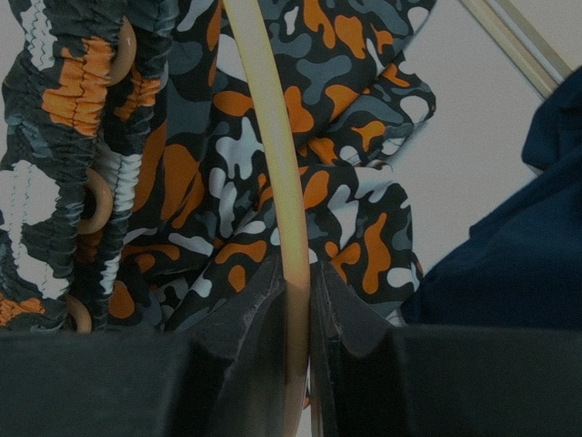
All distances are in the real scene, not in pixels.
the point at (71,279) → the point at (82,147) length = 41 mm
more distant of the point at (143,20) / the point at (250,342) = The point at (143,20)
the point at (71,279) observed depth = 120 mm
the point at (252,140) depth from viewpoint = 291 mm
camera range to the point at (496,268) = 232 mm
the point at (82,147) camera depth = 106 mm
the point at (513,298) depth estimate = 214 mm
